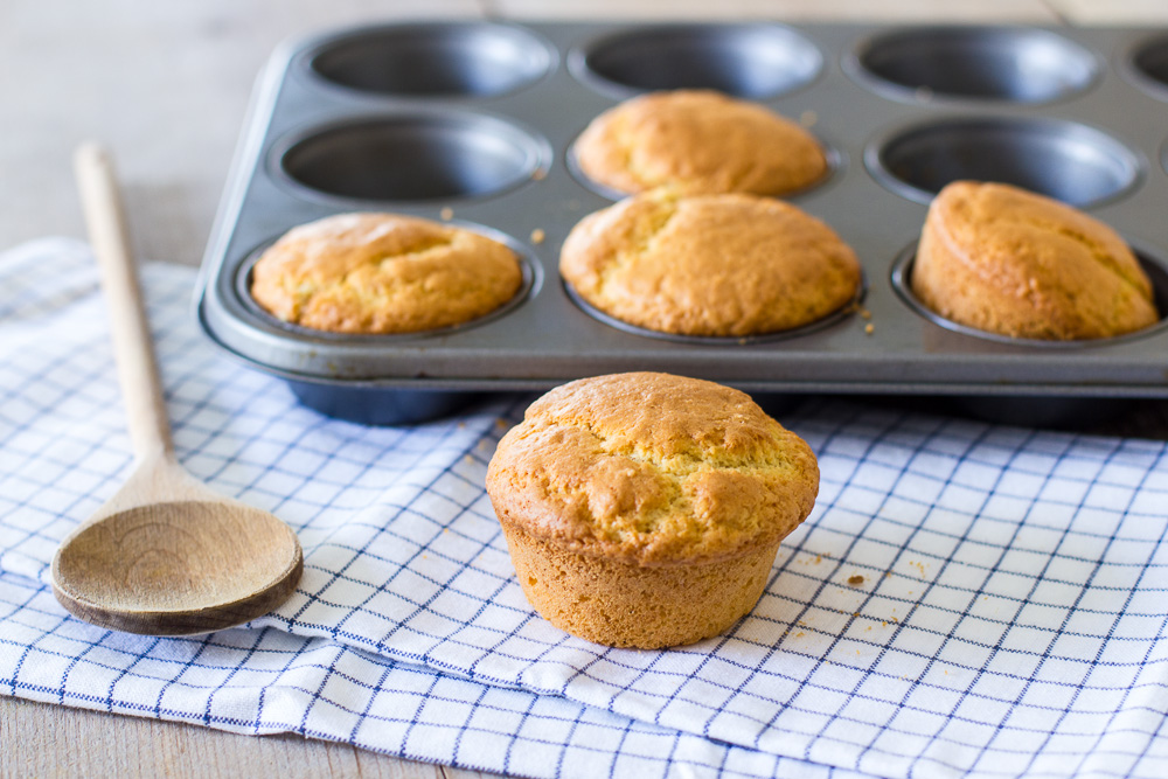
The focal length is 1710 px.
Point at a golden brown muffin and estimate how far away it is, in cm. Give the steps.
Pixel: (648, 506)
Edges: (499, 520), (817, 489)
Size in pixels = √((817 − 499)² + (520 − 489)²) = 320 px
Real size ≈ 6.8 cm
Distance = focal length × real size / size in pixels = 1710 × 6.8 / 320 = 36.3 cm
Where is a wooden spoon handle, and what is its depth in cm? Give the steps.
Pixel: (123, 304)
Edges: (88, 143), (155, 456)
Size in pixels = √((155 − 88)² + (456 − 143)²) = 320 px
Real size ≈ 8.7 cm
Distance = focal length × real size / size in pixels = 1710 × 8.7 / 320 = 46.5 cm
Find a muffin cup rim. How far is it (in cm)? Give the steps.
Pixel: (405, 116)
Edges: (263, 160), (550, 144)
Size in pixels = √((550 − 263)² + (160 − 144)²) = 287 px
Real size ≈ 8.7 cm
Distance = focal length × real size / size in pixels = 1710 × 8.7 / 287 = 51.8 cm
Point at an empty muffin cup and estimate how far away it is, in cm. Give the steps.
Pixel: (412, 157)
Edges: (275, 161), (550, 152)
Size in pixels = √((550 − 275)² + (161 − 152)²) = 275 px
Real size ≈ 8.6 cm
Distance = focal length × real size / size in pixels = 1710 × 8.6 / 275 = 53.5 cm
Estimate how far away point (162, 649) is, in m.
0.376
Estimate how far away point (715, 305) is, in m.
0.425
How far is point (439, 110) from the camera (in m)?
0.537
